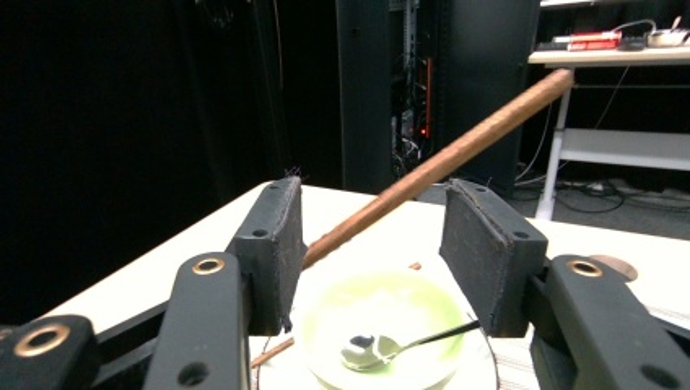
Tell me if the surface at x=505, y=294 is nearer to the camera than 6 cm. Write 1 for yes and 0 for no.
0
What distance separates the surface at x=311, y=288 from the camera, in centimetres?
About 39.7 cm from the camera.
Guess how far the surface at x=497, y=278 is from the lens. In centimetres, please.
The surface at x=497, y=278 sits about 7.7 cm away.
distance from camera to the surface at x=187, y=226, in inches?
Depth: 47.7 in.
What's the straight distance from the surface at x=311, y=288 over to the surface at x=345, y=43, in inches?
Close to 47.9 in.
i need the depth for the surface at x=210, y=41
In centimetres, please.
About 121.1 cm.
